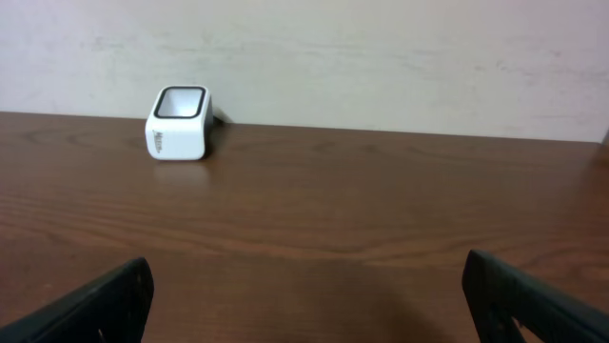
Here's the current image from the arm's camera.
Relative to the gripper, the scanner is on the left.
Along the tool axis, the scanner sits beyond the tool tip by 37 centimetres.
